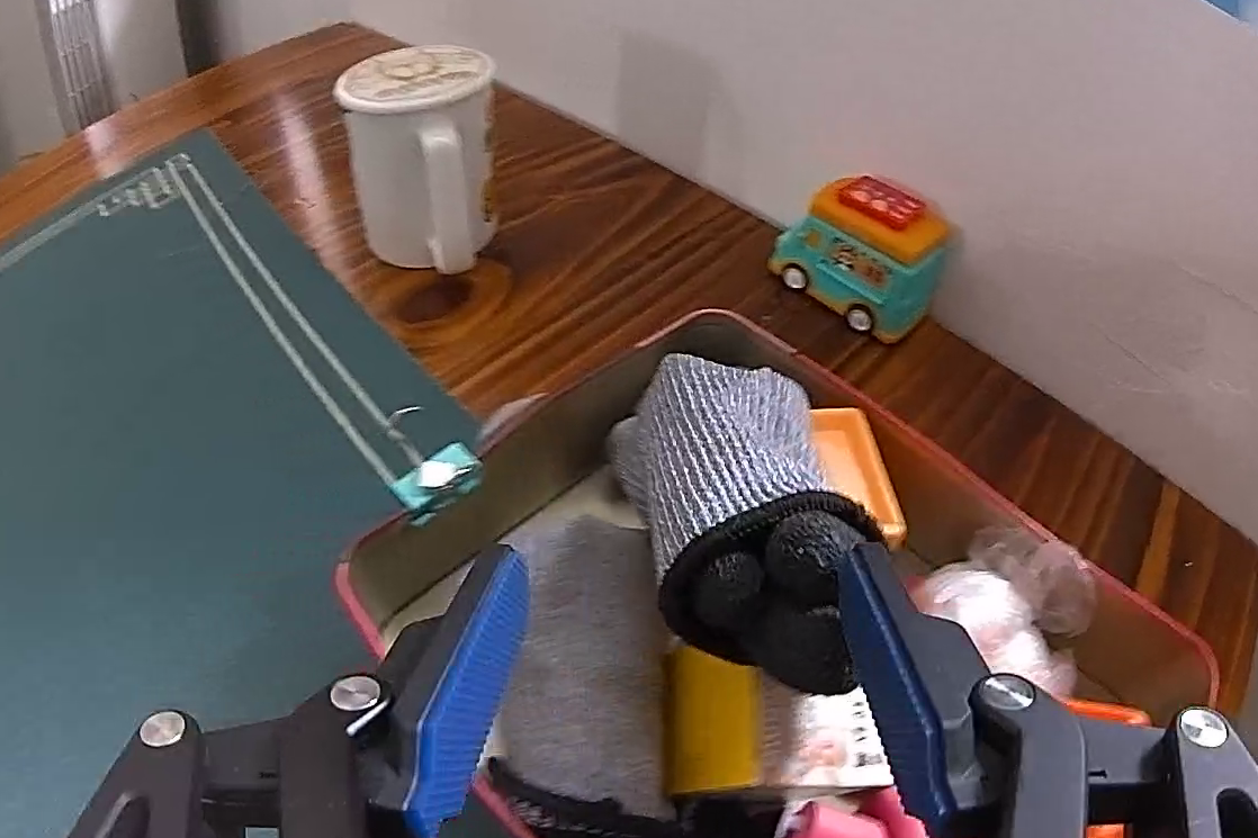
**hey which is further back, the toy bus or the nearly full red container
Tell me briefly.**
Probably the toy bus.

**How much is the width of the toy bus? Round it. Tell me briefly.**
Probably around 0.08 m.

